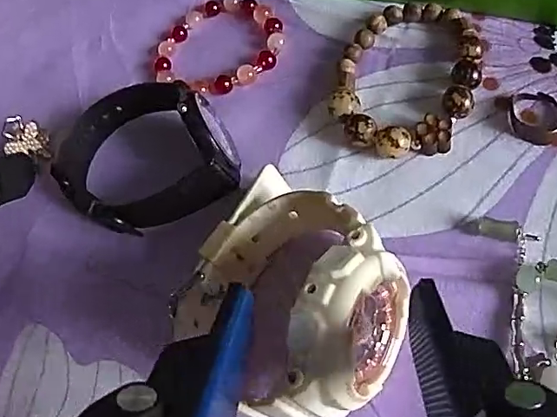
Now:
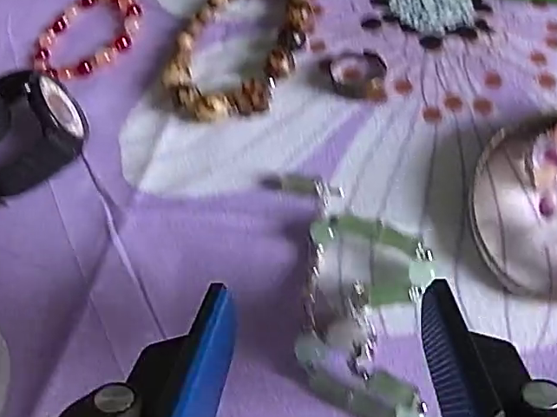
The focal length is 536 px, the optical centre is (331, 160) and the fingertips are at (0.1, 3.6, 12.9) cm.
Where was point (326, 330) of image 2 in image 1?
[539, 375]
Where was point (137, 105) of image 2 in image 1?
[296, 132]
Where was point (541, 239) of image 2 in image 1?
out of view
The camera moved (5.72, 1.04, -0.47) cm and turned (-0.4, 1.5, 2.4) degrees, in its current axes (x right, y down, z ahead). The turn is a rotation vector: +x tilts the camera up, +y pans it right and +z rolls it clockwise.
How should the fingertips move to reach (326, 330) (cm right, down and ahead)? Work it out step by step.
Match in image 1: (539, 375)
Lens distortion: too large to triangulate
Depth ≈ 14.0 cm
Right of the camera ≈ -0.2 cm
Down from the camera ≈ 4.6 cm
Offset = (right, down, depth) − fingertips = (-0.2, 4.6, 14.0) − (0.1, 3.6, 12.9) = (-0.3, 1.0, 1.1) cm
Between the fingers? maybe
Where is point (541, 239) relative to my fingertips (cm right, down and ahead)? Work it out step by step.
Match in image 1: out of view, so can't triangulate
Depth ≈ 13.5 cm
Right of the camera ≈ 5.6 cm
Down from the camera ≈ 2.1 cm
Offset = (right, down, depth) − fingertips = (5.6, 2.1, 13.5) − (0.1, 3.6, 12.9) = (5.5, -1.5, 0.6) cm
Between the fingers? no
